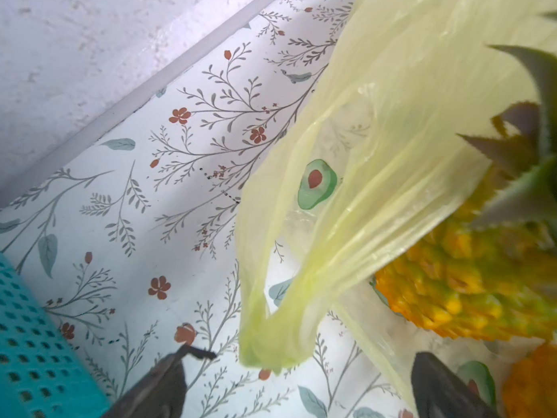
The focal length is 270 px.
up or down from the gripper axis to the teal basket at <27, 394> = Down.
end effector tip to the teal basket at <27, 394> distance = 13.6 cm.
